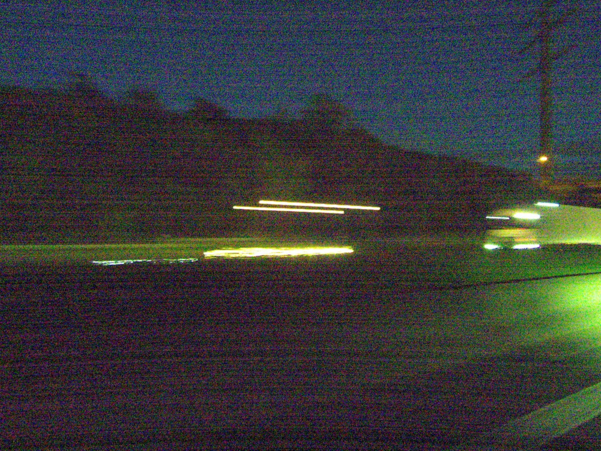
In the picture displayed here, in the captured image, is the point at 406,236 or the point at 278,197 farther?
the point at 278,197

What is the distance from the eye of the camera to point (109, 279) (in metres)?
2.74

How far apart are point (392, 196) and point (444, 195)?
7.70m

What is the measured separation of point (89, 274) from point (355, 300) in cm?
240

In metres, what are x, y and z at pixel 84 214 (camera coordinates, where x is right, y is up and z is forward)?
(-13.07, 0.66, 21.96)

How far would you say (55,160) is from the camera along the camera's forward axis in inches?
1073

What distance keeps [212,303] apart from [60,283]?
1108 millimetres

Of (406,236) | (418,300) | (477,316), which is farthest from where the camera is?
(406,236)

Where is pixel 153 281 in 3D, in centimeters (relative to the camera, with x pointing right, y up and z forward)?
(-115, -42, 285)

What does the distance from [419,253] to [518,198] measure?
63.3 m

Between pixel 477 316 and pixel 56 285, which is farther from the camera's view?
pixel 477 316

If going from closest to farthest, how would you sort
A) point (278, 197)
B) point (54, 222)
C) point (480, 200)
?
point (54, 222), point (278, 197), point (480, 200)

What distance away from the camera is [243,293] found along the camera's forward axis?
10.4 feet

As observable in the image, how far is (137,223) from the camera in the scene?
83.2ft

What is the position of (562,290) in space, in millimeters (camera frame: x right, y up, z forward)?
(4019, -959, 5798)

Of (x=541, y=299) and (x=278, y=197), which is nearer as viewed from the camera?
(x=541, y=299)

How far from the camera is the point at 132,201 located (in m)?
23.4

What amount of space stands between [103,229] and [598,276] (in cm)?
2275

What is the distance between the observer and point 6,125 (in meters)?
32.1

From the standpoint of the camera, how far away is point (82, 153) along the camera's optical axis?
30.0 m

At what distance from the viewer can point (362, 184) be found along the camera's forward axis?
41038 mm

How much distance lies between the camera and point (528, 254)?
5930 millimetres

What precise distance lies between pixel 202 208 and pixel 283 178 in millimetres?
7782
